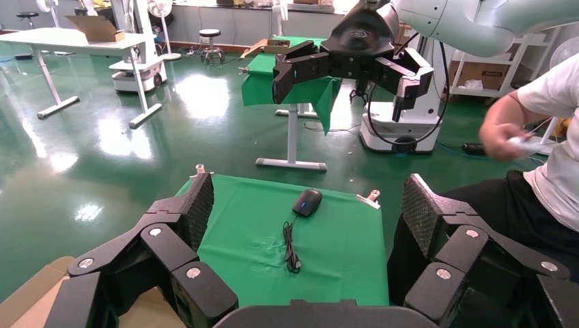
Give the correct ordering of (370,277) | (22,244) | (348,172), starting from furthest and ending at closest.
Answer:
(348,172) > (22,244) > (370,277)

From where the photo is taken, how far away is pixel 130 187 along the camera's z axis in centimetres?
230.1

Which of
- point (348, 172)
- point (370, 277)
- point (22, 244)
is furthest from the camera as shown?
point (348, 172)

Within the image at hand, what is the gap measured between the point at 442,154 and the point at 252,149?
6.010 ft

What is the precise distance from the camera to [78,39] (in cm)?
286.1

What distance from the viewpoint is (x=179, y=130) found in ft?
10.263

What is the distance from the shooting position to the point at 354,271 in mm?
686

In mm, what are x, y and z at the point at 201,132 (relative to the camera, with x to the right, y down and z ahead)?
(-925, -363, 3109)

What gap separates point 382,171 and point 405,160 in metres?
0.325

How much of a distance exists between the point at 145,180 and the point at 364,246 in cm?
212.5

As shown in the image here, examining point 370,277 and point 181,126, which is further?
point 181,126

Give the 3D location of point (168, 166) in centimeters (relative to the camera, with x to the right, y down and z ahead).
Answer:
(-105.7, -1.0, 257.3)

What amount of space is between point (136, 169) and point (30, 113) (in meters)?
1.893

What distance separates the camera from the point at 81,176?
2.390 m

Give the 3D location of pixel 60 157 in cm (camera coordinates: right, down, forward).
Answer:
(-202.7, -8.9, 259.7)

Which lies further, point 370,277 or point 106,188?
point 106,188

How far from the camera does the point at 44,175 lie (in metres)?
2.376

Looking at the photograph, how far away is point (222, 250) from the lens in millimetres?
716

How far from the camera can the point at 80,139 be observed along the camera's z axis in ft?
9.408

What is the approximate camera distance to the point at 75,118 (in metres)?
3.250

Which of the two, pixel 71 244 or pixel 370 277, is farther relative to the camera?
pixel 71 244

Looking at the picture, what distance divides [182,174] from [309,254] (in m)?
2.003

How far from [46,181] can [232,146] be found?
4.943 feet
